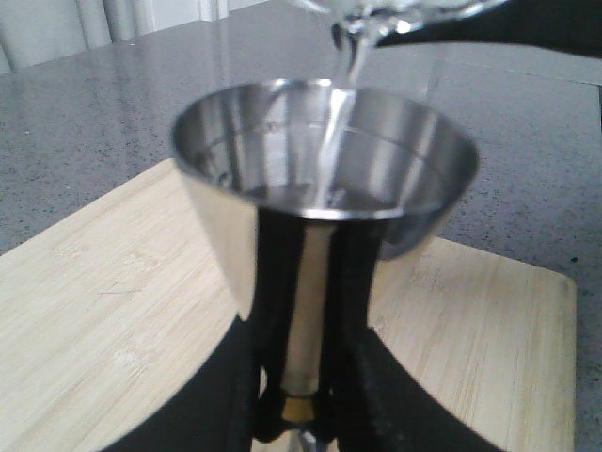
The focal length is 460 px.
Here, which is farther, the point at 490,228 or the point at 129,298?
the point at 490,228

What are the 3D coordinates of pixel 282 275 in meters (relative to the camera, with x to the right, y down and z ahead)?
(-0.003, 0.010, 0.068)

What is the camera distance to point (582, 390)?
0.701ft

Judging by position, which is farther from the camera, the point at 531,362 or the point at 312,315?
the point at 531,362

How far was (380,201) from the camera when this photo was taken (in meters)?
0.114

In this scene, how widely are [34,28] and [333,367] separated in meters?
0.648

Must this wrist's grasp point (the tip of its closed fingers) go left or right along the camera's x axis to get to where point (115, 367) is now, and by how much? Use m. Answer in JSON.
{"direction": "left", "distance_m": 0.078}

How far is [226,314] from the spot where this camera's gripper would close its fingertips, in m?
0.113

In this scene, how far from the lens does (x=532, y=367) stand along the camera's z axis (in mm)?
203

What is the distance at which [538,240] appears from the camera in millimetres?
310

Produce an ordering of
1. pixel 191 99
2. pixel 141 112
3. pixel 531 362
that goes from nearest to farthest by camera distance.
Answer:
pixel 531 362 < pixel 141 112 < pixel 191 99

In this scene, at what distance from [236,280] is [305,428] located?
3.4 cm

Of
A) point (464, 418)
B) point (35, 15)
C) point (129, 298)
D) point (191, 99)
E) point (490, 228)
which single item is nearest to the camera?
point (464, 418)

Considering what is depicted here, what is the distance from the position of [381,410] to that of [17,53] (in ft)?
2.150

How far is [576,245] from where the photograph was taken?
1.005ft

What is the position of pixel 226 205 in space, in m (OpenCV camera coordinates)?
(-0.011, 0.000, 0.065)

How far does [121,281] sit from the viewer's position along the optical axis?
0.784 feet

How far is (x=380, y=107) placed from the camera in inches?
4.27

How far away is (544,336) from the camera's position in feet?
0.716

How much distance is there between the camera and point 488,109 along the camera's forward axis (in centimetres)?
50.9

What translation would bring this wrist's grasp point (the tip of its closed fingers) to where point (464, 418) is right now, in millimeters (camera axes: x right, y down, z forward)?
(64, 50, 67)

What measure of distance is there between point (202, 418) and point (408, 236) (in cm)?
3.9

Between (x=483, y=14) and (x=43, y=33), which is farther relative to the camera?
(x=43, y=33)

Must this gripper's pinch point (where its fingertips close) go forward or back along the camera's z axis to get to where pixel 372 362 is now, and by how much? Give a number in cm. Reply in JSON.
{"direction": "back", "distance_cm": 3.5}

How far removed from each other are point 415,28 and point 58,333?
0.651 ft

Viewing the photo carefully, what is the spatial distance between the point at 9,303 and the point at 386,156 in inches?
8.01

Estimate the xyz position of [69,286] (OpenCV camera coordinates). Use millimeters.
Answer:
(-116, 40, 234)
